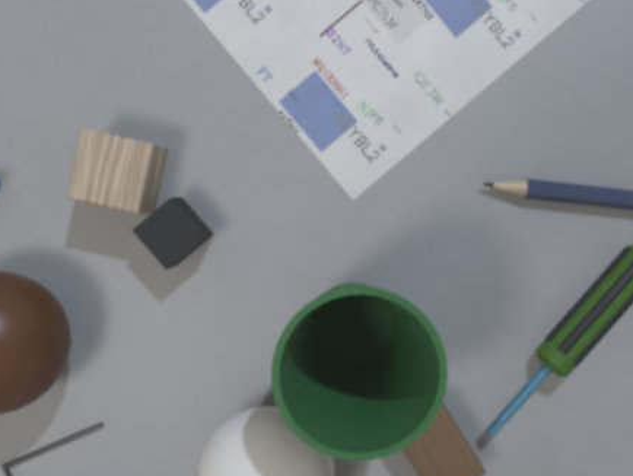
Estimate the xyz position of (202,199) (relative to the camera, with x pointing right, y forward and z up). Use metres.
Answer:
(-0.058, 0.377, 0.020)

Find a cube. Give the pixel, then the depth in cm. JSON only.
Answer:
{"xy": [117, 173], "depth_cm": 34.3}

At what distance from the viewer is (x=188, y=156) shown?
1.233 ft

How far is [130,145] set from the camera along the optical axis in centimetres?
34.3

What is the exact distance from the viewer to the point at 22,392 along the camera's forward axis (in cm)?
33.0

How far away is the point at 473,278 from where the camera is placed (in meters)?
0.376

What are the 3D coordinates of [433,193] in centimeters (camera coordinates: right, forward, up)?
(6.1, 37.4, 2.3)

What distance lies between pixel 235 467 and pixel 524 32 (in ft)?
0.837

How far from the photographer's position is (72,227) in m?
0.379

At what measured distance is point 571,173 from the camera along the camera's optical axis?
0.372m

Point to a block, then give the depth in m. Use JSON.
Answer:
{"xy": [444, 457], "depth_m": 0.358}

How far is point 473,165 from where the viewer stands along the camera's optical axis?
373mm

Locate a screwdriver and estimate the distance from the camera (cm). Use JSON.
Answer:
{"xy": [587, 323], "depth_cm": 35.4}

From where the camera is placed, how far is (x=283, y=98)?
1.223 ft

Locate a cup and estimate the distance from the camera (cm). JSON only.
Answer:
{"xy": [359, 373], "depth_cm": 36.7}
